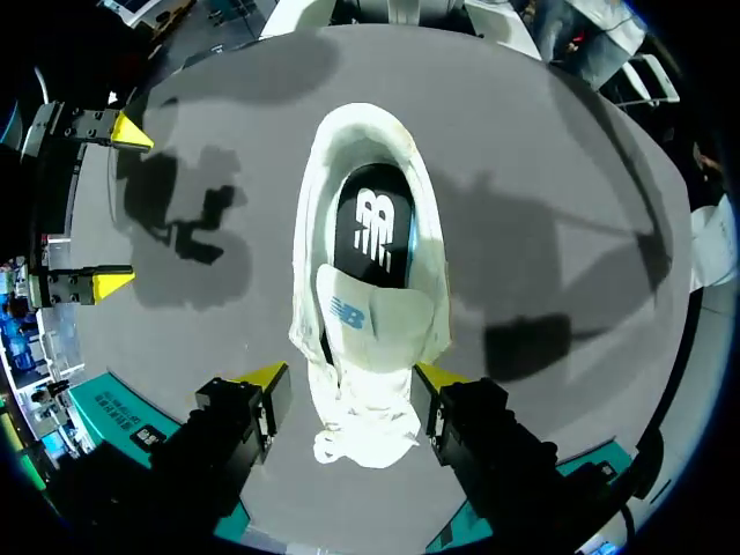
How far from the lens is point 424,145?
0.203 m

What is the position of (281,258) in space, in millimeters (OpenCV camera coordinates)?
(-76, -16, 228)

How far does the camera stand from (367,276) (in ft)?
0.597

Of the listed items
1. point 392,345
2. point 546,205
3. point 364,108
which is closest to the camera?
point 364,108

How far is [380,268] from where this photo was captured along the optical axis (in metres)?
0.179

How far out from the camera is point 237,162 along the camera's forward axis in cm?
22.5

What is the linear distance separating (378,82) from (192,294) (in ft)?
1.052

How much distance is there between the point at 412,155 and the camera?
0.374 ft

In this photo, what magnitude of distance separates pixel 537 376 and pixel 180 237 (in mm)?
454

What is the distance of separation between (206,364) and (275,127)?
29.3 centimetres

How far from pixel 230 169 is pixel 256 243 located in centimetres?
9.4

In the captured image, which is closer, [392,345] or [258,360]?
[392,345]

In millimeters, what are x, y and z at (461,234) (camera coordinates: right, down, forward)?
(92, -37, 207)

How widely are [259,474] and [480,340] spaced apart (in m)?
0.375

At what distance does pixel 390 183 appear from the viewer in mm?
167

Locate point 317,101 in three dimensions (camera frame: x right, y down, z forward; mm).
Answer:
(-45, -185, 210)

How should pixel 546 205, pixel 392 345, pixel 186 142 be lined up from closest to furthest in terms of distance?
pixel 392 345 < pixel 546 205 < pixel 186 142

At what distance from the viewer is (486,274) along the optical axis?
20.7cm

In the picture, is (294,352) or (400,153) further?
(294,352)

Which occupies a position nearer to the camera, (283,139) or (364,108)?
(364,108)

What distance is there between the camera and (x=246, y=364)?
0.243 meters

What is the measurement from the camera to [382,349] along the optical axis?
0.420 ft

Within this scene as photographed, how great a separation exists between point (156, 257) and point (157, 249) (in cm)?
1.1
